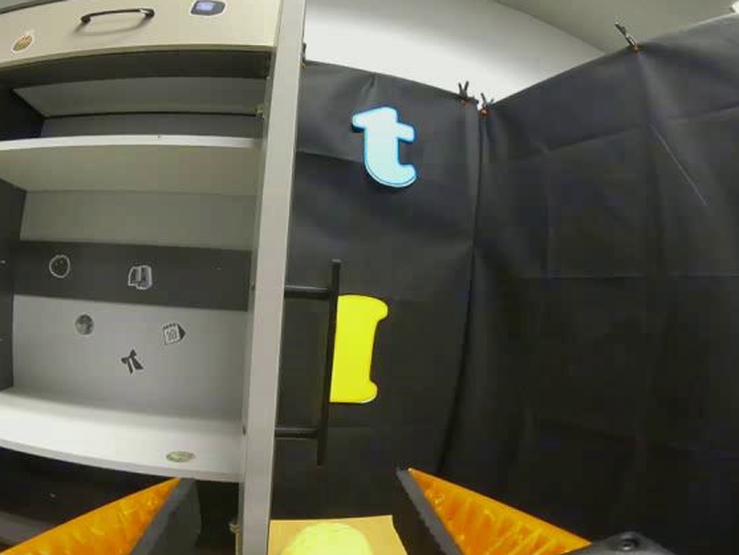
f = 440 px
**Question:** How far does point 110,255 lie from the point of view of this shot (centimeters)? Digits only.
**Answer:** 68.4

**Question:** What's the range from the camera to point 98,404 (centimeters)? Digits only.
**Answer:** 62.4

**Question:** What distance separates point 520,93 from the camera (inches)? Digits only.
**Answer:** 46.5

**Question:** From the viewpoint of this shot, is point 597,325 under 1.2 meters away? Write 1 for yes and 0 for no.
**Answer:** 1

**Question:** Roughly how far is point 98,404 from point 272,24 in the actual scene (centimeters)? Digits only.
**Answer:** 77.7

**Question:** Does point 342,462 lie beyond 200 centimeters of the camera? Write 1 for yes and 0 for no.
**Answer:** 0

